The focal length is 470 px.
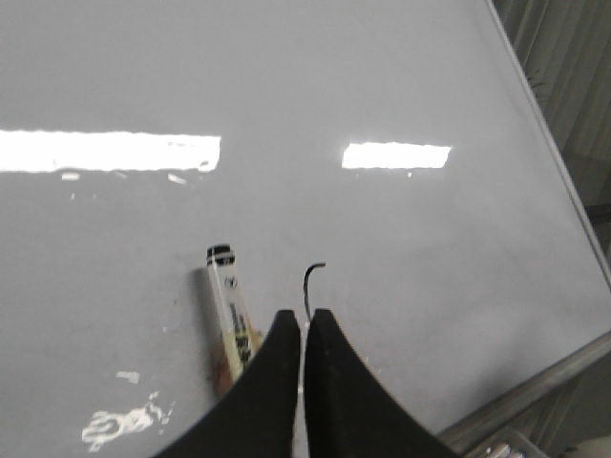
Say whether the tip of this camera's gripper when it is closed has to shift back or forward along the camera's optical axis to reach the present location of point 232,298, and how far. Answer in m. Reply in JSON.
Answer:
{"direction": "forward", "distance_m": 0.123}

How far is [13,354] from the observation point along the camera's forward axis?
7.53 inches

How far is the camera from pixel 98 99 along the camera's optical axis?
24.9 centimetres

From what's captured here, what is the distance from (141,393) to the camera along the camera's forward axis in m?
0.217

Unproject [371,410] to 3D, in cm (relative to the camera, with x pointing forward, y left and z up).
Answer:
(7.3, -1.0, -3.1)

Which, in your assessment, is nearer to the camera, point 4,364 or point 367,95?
point 4,364

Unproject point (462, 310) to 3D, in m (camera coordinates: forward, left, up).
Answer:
(0.385, -0.127, -0.082)

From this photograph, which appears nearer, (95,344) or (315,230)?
(95,344)

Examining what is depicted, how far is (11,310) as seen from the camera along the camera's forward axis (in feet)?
0.640

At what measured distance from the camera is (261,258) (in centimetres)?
27.4

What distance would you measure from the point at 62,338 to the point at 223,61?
0.192 metres

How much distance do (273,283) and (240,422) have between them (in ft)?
0.676

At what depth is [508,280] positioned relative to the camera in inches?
17.55

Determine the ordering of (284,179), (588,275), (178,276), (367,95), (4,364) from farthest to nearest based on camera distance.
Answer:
(588,275), (367,95), (284,179), (178,276), (4,364)

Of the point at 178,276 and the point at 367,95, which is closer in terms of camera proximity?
the point at 178,276

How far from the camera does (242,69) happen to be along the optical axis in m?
0.317

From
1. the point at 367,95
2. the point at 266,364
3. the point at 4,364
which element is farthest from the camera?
the point at 367,95

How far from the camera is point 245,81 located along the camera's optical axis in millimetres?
315

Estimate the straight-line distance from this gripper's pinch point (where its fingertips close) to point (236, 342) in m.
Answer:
0.122

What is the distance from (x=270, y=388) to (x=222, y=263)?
169 mm

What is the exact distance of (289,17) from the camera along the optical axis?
1.213ft

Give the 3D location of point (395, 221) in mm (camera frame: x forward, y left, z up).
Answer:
(365, -70, -9)

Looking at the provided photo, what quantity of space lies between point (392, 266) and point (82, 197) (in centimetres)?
21.4

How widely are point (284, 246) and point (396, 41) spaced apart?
275 mm

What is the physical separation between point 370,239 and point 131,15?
212 millimetres

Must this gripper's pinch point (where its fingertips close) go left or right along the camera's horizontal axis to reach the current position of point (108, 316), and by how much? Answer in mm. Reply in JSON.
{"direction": "left", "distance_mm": 90}

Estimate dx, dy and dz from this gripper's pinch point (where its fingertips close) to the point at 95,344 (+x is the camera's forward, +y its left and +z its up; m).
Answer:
(0.095, 0.093, -0.027)
